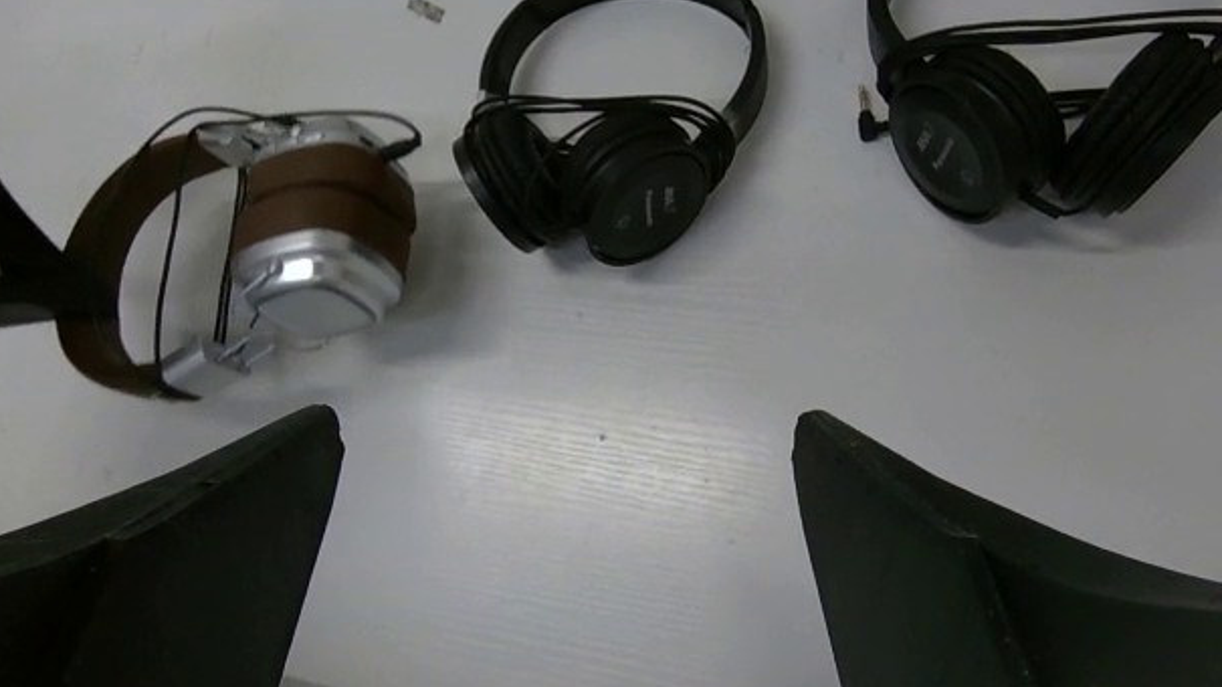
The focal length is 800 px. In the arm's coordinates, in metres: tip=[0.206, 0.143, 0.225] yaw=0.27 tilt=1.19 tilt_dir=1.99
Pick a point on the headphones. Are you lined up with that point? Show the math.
Headphones: at (627, 180)
Where the gripper would land if it went straight down: (758, 507)
Offset right in the image ≈ -0.037 m
Offset up in the image ≈ 0.131 m
Image right, in the arm's axes = (cos(yaw), sin(yaw)) = (cos(0.27), sin(0.27)) = (0.964, 0.267)
Image up, in the arm's axes = (-sin(yaw), cos(yaw)) = (-0.267, 0.964)
Move = offset right × image right + offset up × image up = -0.037 × (0.964, 0.267) + 0.131 × (-0.267, 0.964) = (-0.071, 0.116) m
New position = tip + move = (0.206, 0.143) + (-0.071, 0.116) = (0.135, 0.259) m
Distance to move = √((-0.071)² + 0.116²) = 0.136 m
Lined up (within 0.02 m)? 0.136 ≥ 0.02, so no
